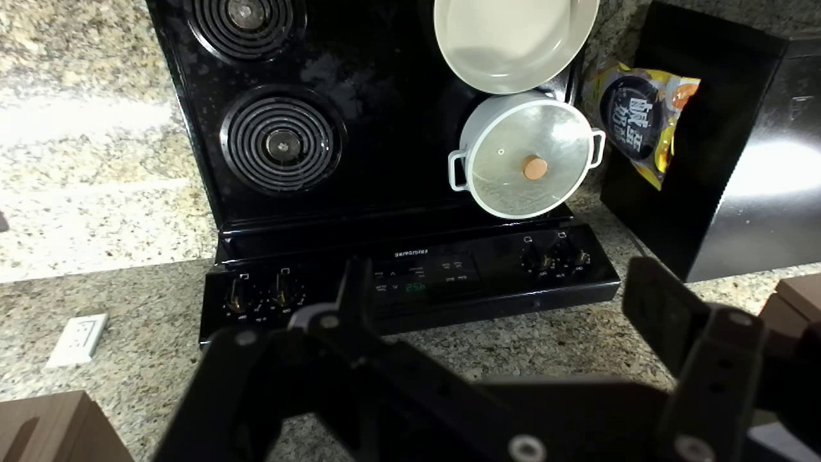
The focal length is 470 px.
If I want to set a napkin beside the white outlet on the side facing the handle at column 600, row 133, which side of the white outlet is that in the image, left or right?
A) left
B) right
B
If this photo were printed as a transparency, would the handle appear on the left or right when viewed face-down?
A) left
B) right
A
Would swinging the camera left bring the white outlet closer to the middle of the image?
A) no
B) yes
B
